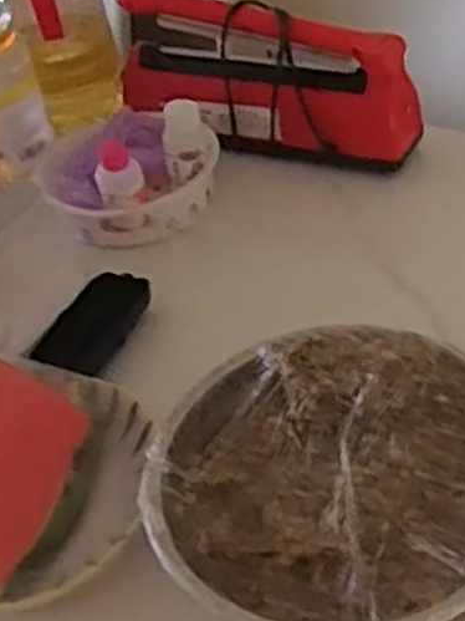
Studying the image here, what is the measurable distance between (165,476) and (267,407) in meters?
0.07

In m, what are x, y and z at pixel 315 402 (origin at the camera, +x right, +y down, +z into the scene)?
(0.049, 0.054, 0.518)

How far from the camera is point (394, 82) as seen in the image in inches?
29.53

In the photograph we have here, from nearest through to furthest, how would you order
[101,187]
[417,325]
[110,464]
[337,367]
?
1. [337,367]
2. [110,464]
3. [417,325]
4. [101,187]

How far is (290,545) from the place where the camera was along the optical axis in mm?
475

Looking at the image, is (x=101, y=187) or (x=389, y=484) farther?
(x=101, y=187)

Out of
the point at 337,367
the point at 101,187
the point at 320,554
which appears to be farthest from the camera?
the point at 101,187

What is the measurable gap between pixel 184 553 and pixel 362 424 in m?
0.12

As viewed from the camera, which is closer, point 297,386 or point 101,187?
point 297,386

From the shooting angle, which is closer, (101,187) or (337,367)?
(337,367)

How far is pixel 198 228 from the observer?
76.8cm

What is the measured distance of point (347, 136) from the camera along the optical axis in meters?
0.77

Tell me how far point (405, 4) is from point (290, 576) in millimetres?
867

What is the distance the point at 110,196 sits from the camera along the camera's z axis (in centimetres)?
74.0

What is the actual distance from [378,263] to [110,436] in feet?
0.85

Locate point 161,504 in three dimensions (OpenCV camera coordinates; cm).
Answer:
(-3.8, 10.6, 49.3)

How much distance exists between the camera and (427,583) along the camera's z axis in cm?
45.4

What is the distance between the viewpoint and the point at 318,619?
0.45 metres

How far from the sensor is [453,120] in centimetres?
98.4

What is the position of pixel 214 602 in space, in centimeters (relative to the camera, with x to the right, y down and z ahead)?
(-0.8, 14.4, 44.1)

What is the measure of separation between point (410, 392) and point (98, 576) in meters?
0.21

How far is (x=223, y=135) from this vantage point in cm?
82.6

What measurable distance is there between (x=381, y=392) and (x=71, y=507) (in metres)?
0.21
